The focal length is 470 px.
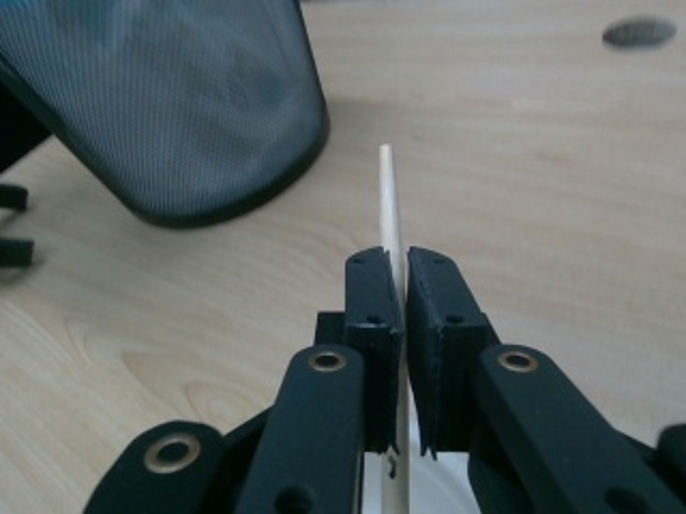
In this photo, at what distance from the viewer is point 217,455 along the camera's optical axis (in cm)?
5.6

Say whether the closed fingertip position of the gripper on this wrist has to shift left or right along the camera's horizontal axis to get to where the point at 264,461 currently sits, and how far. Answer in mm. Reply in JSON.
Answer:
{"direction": "left", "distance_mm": 21}

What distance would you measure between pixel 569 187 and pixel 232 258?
217mm

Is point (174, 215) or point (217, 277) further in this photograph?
point (174, 215)

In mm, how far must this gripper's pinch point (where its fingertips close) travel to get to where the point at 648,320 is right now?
159

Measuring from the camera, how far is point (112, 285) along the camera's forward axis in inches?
13.21

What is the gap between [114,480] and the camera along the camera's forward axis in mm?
52

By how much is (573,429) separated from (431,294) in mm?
35

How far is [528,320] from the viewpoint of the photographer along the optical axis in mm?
223

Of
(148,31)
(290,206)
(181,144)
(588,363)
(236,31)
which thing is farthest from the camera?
(290,206)

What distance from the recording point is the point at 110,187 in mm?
344

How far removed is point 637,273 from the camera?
222 millimetres

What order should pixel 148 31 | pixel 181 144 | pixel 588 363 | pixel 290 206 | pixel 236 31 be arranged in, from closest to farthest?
pixel 588 363 < pixel 148 31 < pixel 236 31 < pixel 181 144 < pixel 290 206

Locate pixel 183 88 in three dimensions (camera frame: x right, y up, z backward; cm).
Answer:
(-9.4, 9.9, -27.6)

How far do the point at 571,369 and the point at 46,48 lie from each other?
1.006 feet

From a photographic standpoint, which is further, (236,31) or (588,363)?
(236,31)

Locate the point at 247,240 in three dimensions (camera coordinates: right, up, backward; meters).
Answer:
(-0.065, 0.011, -0.323)

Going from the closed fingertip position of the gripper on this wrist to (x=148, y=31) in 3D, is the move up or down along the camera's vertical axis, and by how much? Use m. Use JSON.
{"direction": "up", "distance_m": 0.127}

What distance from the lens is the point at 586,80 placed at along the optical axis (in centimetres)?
32.9

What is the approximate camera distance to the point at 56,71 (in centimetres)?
26.0

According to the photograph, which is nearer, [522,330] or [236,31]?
[522,330]

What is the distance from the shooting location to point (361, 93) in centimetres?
41.0

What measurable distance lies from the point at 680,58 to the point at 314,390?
14.99 inches

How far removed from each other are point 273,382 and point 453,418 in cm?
17.8

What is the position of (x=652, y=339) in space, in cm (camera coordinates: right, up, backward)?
(13.6, -3.6, -20.0)

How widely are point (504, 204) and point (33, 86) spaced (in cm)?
28.4

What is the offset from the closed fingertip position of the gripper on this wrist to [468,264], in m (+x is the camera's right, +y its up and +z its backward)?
(0.057, 0.002, -0.144)
